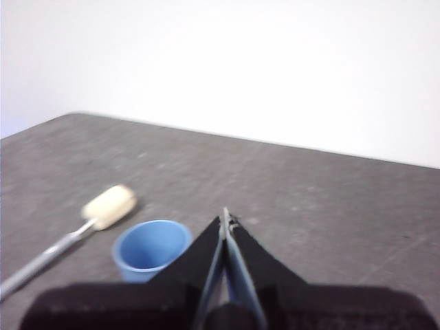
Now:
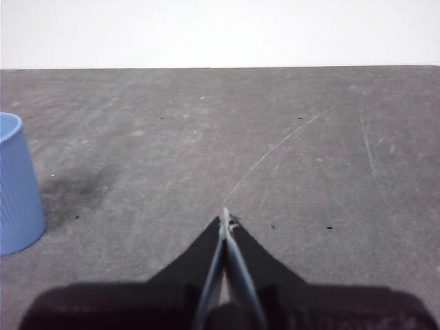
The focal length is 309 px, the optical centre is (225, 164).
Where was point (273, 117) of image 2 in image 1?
[380, 230]
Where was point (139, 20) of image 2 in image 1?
[266, 105]
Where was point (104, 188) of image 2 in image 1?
hidden
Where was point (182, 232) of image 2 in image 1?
out of view
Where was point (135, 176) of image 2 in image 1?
hidden
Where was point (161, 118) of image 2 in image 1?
[274, 207]
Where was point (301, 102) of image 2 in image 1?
[410, 216]
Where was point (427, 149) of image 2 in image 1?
out of view
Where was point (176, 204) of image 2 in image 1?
hidden
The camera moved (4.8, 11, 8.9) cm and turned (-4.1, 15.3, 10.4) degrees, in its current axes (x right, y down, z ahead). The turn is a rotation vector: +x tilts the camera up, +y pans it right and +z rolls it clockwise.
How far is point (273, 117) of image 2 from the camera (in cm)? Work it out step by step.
Match in image 1: (380, 230)
Lens distortion: small
Corrected for the turn = (380, 230) rotated by (4.1, -15.3, -10.4) degrees = (293, 183)
Shift in y = 183 − 117 = 66 px
Pixels from centre = 183 − 164 = 19 px
Depth = (focal length × move down − pixels from centre × move ahead) / shift = (309 × 11 − 19 × 8.9) / 66 = (3399 − 169.1) / 66 = 3229.9 / 66 = 48.9 cm
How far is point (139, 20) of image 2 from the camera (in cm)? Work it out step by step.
Match in image 1: (266, 105)
Lens distortion: small
Corrected for the turn = (266, 105) rotated by (4.1, -15.3, -10.4) degrees = (170, 82)
Shift in y = 82 − 20 = 62 px
Pixels from centre = 82 − 164 = -82 px
Depth = (focal length × move down − pixels from centre × move ahead) / shift = (309 × 11 − (-82) × 8.9) / 62 = (3399 − (-729.8)) / 62 = 4128.8 / 62 = 66.6 cm
